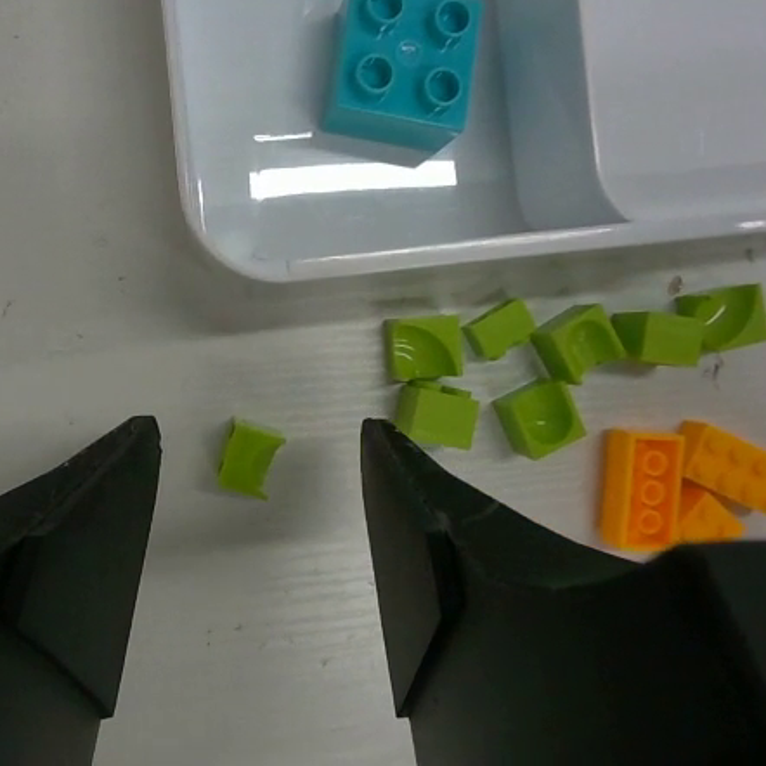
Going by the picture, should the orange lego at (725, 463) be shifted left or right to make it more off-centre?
right
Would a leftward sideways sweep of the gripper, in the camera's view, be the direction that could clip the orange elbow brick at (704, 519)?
no
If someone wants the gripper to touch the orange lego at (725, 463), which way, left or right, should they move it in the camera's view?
right
